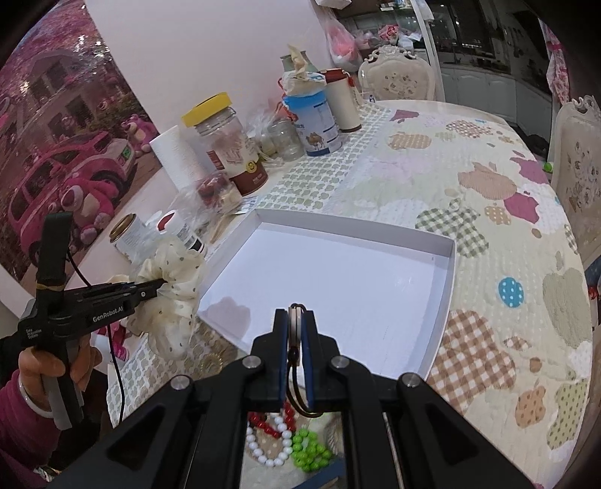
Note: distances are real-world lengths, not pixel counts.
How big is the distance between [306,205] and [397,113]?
0.52m

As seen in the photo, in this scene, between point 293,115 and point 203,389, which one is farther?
point 293,115

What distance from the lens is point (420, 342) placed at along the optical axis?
197mm

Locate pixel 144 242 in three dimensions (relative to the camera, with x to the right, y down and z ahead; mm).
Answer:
(-298, -31, 404)

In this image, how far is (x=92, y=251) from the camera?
0.37 metres

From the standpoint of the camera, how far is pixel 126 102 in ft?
1.12

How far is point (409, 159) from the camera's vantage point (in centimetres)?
40.1

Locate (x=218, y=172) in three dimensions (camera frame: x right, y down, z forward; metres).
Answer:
(-0.167, -0.199, 0.495)

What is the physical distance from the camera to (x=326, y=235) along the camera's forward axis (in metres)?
0.34

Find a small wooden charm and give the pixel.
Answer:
[295,323]

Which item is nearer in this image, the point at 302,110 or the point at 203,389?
the point at 203,389

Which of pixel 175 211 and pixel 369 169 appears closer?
pixel 175 211

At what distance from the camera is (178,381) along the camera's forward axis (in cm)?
6.3

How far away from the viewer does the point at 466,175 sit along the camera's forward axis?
1.025 ft

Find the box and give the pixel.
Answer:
[449, 263]

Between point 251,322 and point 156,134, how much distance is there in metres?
0.50

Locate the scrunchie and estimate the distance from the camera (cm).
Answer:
(173, 293), 21.2 cm

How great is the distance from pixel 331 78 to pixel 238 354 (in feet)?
2.11

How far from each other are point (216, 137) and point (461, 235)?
1.636ft

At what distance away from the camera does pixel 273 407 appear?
65 mm
